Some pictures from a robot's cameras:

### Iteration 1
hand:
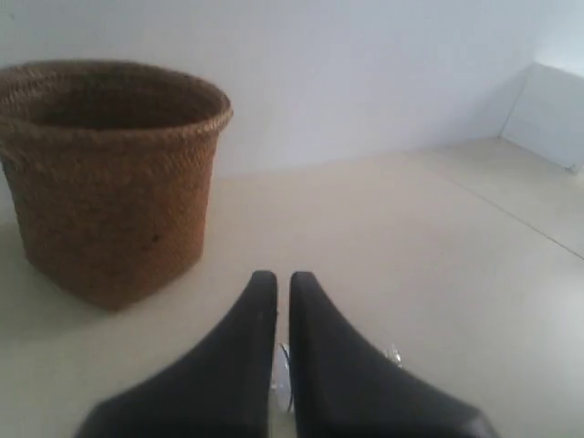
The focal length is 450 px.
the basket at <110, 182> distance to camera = 43.1 centimetres
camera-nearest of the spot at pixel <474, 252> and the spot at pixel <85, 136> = the spot at pixel <85, 136>

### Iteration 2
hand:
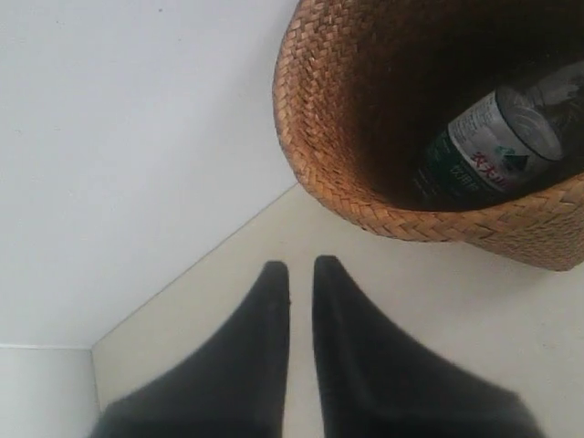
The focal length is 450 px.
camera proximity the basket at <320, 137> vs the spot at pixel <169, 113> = the basket at <320, 137>
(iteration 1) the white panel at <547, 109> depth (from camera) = 109.0 centimetres
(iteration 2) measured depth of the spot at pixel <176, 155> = 47.4 centimetres
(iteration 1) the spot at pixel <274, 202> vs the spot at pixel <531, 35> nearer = the spot at pixel <274, 202>
